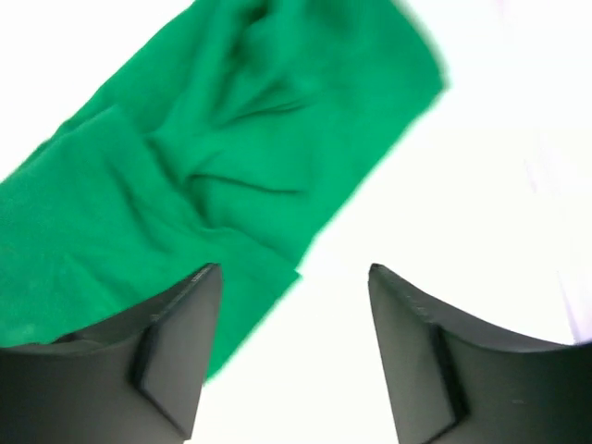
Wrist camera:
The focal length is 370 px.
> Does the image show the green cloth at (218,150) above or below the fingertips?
Above.
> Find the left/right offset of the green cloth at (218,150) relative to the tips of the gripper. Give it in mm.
Left: 44 mm.
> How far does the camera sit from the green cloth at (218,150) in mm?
Approximately 212 mm.
